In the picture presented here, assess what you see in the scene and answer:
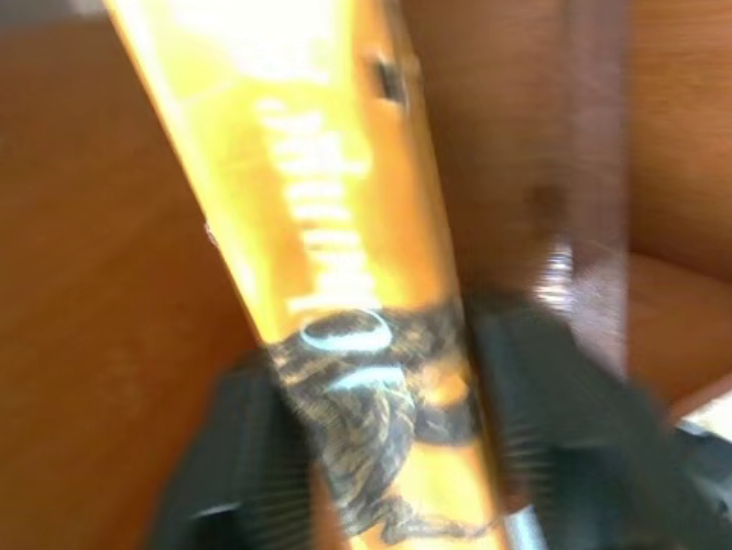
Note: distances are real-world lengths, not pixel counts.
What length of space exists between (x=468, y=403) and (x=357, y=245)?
3.0 centimetres

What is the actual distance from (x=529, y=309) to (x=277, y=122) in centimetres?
4.7

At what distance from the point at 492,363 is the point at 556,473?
16 millimetres

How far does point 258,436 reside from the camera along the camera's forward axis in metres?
0.069

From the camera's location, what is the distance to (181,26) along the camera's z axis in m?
0.060

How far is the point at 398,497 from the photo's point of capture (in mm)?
82

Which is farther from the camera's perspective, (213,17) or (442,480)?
(442,480)

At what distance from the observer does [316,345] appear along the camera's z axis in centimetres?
7.2

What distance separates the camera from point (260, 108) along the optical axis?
6.2 cm

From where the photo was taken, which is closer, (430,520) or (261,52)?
(261,52)

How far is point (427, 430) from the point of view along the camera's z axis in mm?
79

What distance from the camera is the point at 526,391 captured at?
7.1 cm

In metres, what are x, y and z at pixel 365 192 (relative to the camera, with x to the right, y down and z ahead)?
(0.000, -0.009, 0.064)

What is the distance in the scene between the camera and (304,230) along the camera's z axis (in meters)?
0.066

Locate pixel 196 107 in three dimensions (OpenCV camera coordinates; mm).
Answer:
(-18, -17, 62)

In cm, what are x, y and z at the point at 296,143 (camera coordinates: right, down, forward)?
(-0.7, -1.4, 6.2)

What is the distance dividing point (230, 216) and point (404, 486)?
44 mm

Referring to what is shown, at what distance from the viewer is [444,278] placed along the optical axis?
0.243 ft
